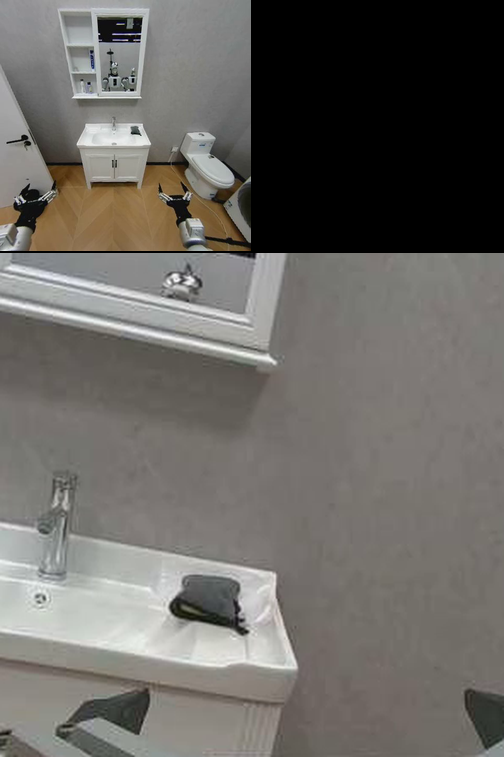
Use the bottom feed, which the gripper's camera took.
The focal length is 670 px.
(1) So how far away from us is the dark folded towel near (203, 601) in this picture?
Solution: Its depth is about 109.1 cm.
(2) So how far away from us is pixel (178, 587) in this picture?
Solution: Its depth is about 119.7 cm.
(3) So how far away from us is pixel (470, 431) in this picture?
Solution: Its depth is about 123.0 cm.
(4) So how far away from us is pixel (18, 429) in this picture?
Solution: Its depth is about 120.4 cm.
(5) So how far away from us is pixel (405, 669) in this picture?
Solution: Its depth is about 127.8 cm.
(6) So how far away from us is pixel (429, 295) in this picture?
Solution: Its depth is about 120.0 cm.
